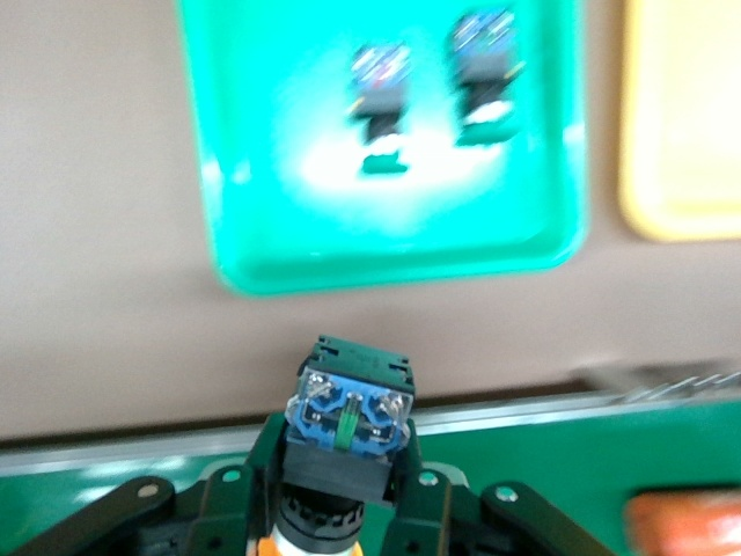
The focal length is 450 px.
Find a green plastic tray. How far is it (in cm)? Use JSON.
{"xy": [302, 222], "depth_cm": 32.2}
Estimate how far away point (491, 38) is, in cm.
28.2
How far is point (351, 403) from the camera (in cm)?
13.4
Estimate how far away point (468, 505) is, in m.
0.112
